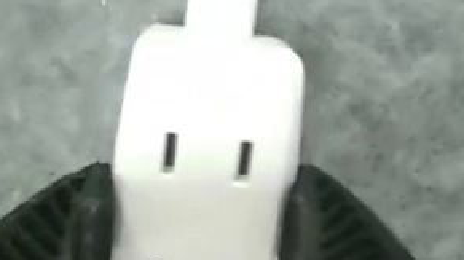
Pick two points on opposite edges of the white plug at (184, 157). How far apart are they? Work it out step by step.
Actual size ≈ 3.0 cm
Endpoints: (116, 149), (295, 171)
Apparent size = √((295 − 116)² + (171 − 149)²) = 180 px
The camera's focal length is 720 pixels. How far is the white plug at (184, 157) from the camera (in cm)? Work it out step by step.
Distance from the camera = focal length × actual size ÷ apparent size = 720 × 3.0 ÷ 180 = 12.0 cm
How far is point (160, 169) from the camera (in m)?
0.118
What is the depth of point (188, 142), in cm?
11.7
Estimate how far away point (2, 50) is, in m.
0.128
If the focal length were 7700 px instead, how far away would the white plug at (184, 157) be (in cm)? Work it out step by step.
Distance from the camera = focal length × actual size ÷ apparent size = 7700 × 3.0 ÷ 180 = 128.3 cm
